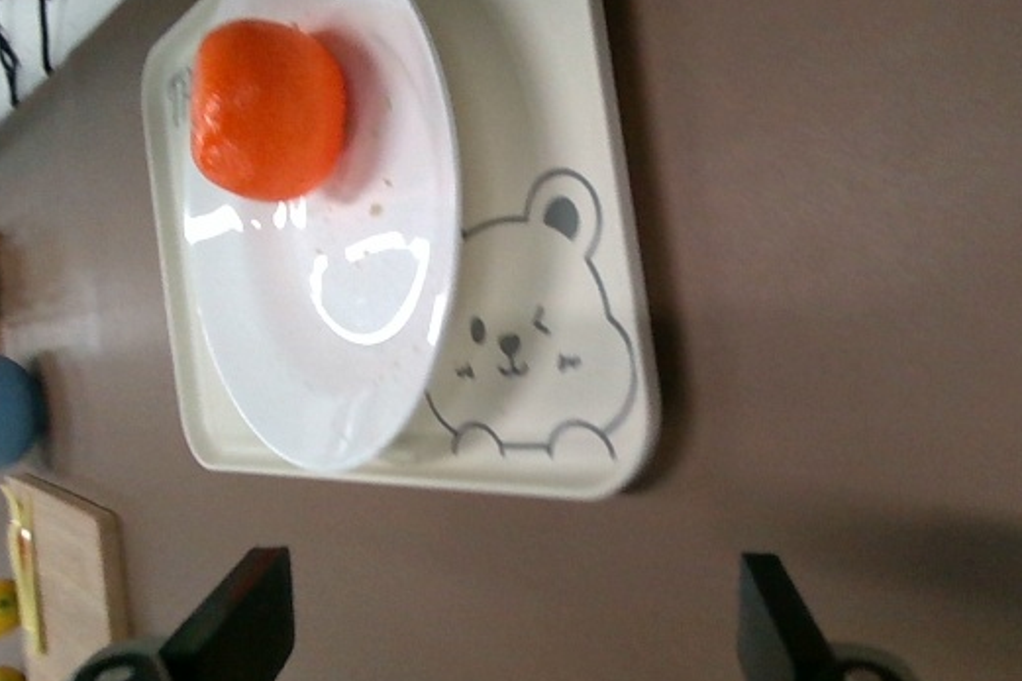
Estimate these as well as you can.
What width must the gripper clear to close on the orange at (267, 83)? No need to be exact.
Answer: 6 cm
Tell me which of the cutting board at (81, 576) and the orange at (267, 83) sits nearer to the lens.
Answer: the orange
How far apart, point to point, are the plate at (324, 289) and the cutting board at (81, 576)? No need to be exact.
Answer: 49 cm
